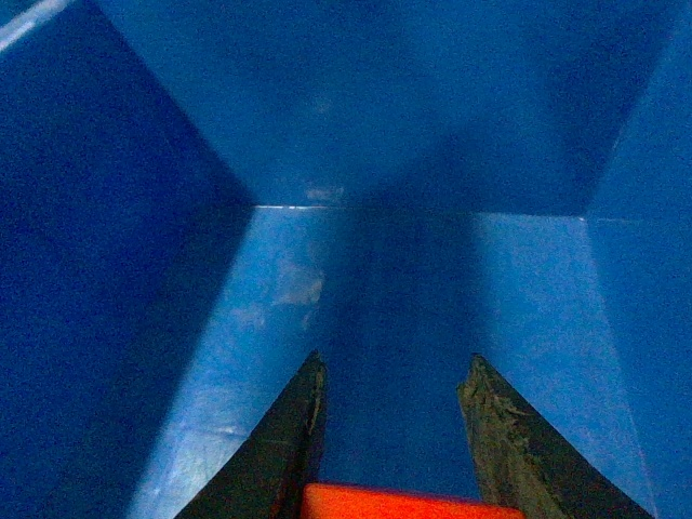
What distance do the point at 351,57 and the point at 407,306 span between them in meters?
0.165

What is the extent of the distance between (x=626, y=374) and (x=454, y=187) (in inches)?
6.60

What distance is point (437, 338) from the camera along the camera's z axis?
0.285 m

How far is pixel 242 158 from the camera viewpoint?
1.112ft

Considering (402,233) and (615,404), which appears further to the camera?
(402,233)

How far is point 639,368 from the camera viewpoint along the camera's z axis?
0.239 meters

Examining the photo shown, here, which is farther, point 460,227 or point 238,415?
point 460,227

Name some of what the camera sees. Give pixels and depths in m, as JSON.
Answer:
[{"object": "magnetic block", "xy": [406, 503], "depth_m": 0.068}]

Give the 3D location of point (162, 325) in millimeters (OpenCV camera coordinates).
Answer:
(-140, 42, 313)

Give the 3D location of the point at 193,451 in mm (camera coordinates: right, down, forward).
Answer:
(-96, 108, 254)

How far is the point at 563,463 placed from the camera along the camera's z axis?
0.222 ft

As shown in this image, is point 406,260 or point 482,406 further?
point 406,260

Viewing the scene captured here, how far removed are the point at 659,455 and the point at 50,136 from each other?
0.355 m

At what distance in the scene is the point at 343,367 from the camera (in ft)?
0.915

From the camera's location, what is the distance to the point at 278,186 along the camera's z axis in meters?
0.356

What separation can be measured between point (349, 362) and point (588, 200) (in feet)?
0.694

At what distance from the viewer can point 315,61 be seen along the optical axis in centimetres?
26.7

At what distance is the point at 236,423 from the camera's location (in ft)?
0.857
